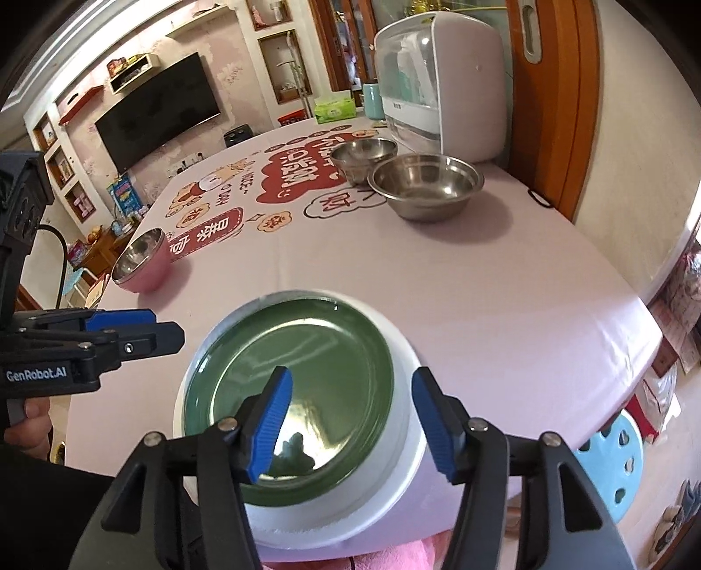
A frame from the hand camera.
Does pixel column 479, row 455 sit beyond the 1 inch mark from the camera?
yep
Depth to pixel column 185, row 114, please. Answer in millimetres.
1393 millimetres
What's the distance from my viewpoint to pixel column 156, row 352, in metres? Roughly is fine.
0.12 metres
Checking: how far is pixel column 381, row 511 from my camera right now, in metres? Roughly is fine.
0.13 metres
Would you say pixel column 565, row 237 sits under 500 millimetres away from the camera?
yep
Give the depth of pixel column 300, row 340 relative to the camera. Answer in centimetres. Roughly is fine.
22 centimetres
